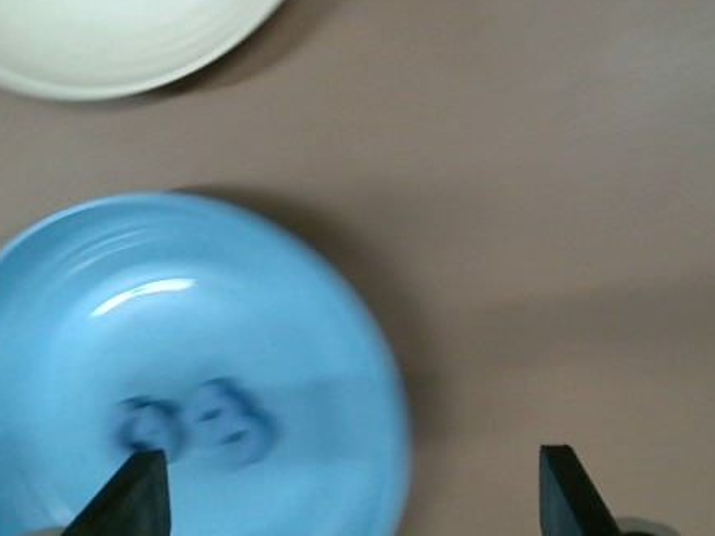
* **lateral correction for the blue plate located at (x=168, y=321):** left
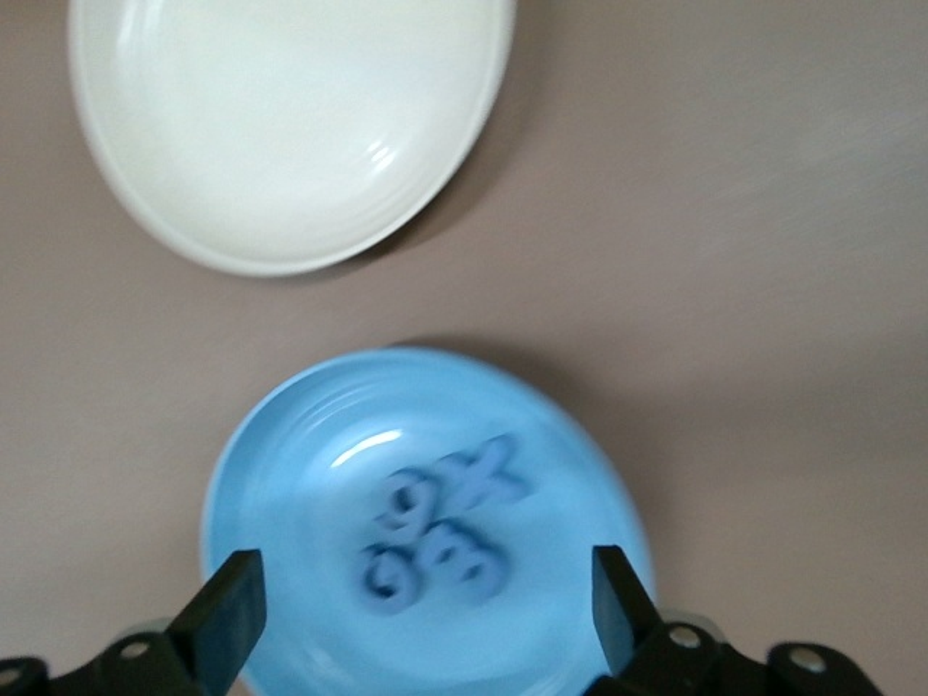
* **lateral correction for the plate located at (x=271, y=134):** left
